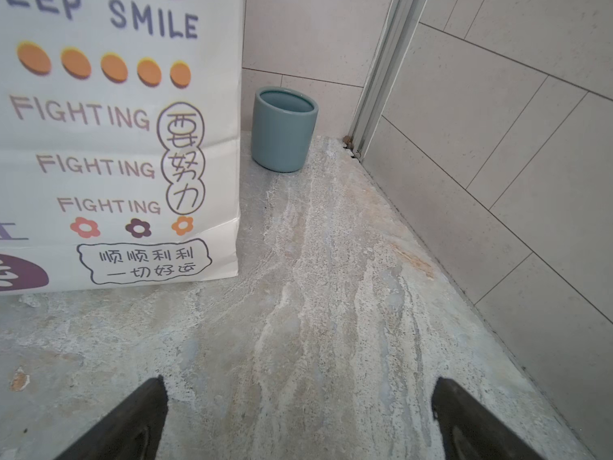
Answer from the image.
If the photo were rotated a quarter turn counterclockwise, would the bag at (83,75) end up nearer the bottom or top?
Bottom
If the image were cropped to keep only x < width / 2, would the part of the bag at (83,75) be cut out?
No
